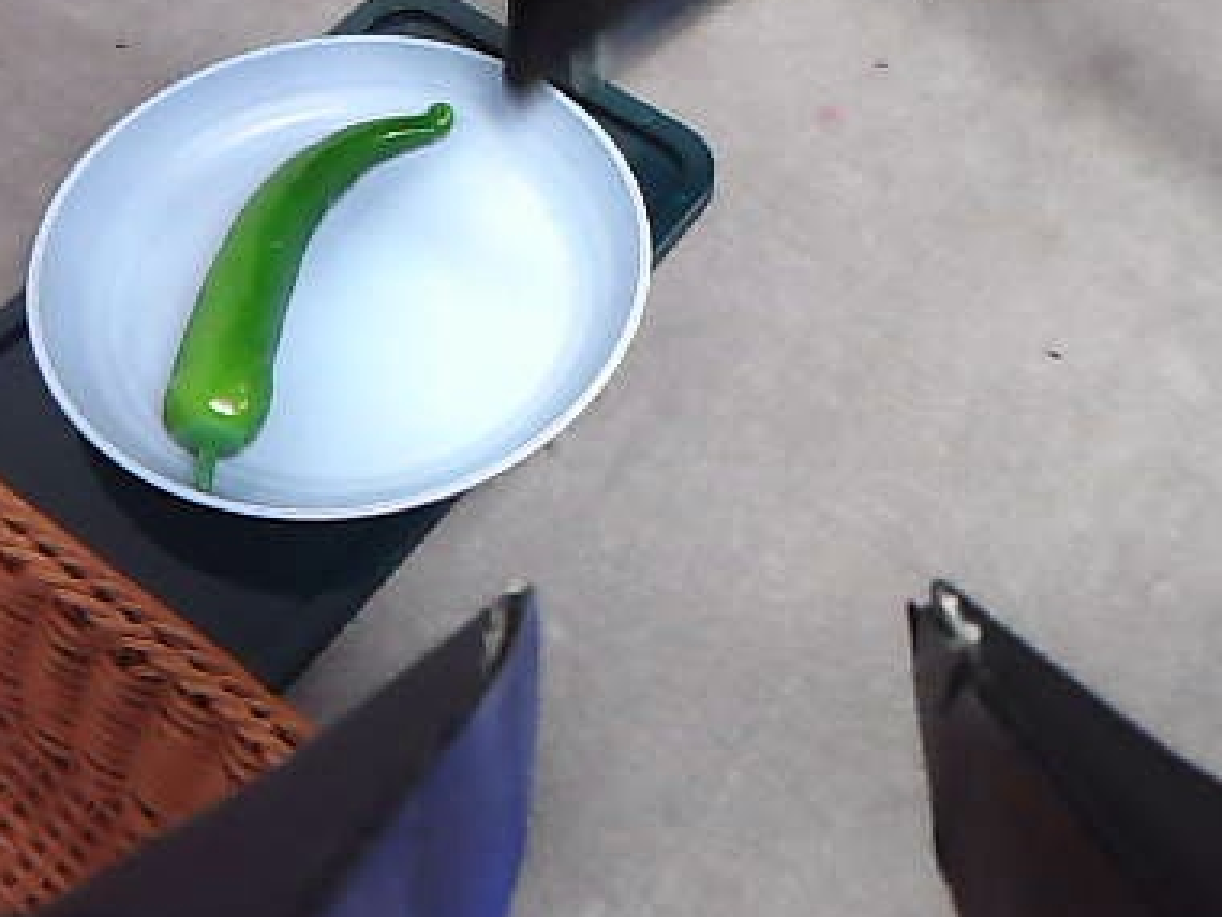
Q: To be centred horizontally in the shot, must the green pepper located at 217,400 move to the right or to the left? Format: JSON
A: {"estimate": "right"}
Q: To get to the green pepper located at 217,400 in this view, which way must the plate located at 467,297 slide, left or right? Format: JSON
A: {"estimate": "left"}
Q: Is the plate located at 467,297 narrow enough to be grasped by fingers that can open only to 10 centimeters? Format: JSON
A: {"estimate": false}
